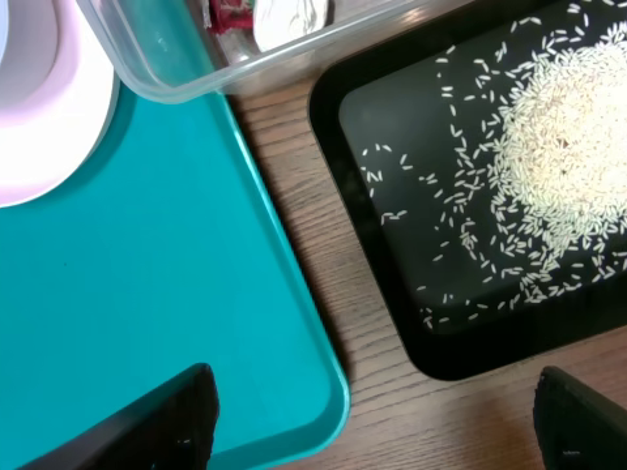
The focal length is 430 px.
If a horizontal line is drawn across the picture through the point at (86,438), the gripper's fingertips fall above it.
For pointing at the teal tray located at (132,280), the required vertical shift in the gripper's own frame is down.
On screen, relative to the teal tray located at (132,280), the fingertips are lower.
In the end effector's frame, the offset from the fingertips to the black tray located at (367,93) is 5 millimetres to the left, 43 millimetres up and 188 millimetres forward.
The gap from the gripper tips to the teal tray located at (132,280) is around 247 millimetres.
